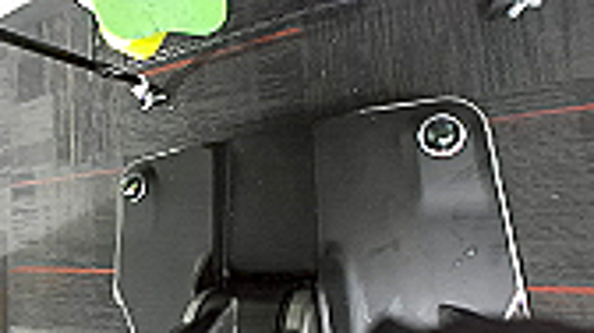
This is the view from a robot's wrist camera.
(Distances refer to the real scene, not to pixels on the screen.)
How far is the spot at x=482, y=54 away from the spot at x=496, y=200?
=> ~40.4 cm
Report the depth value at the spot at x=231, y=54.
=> ~86.4 cm
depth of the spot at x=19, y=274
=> ~119.3 cm
